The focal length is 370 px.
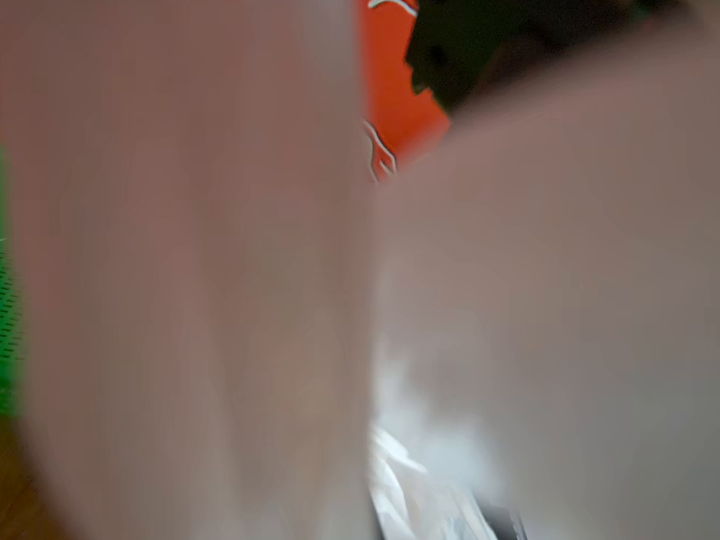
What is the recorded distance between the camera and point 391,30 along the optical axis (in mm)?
548

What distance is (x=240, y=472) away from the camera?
0.08 metres

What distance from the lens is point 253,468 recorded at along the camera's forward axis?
0.16m

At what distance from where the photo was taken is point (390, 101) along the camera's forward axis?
601mm

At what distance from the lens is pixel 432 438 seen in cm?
14.1

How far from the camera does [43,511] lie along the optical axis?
0.849 ft

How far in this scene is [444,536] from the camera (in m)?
0.08
